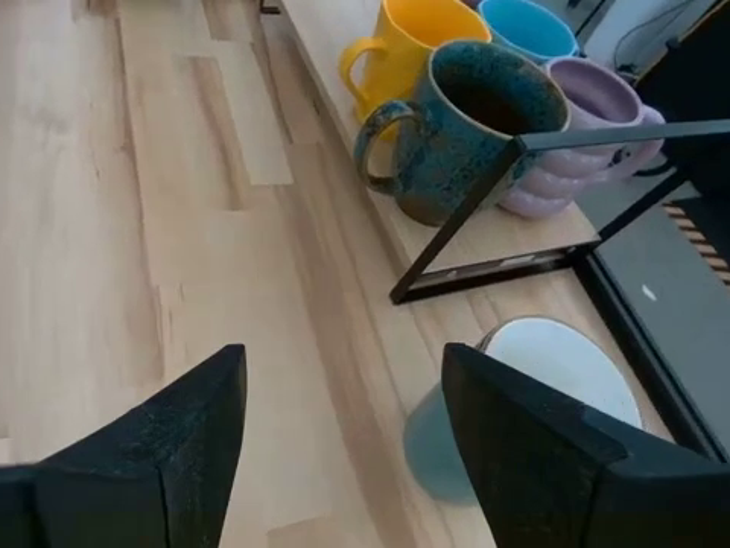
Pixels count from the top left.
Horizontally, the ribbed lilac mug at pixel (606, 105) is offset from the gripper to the right.
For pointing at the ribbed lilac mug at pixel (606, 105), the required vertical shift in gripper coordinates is up.
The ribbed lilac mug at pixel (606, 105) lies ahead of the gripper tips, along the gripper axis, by 0.303m.
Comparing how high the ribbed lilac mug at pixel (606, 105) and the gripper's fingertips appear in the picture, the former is higher.
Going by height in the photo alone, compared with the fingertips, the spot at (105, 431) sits lower.
